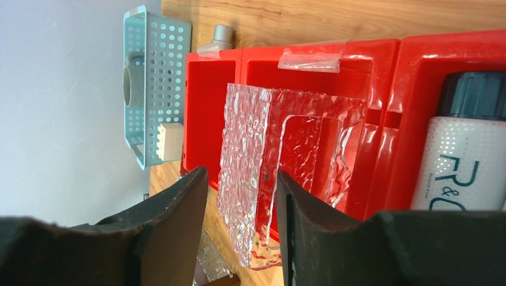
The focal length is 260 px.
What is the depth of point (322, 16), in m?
0.232
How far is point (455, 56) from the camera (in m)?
0.092
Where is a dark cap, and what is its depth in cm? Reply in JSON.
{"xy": [473, 92], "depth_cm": 9.6}
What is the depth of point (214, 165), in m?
0.344
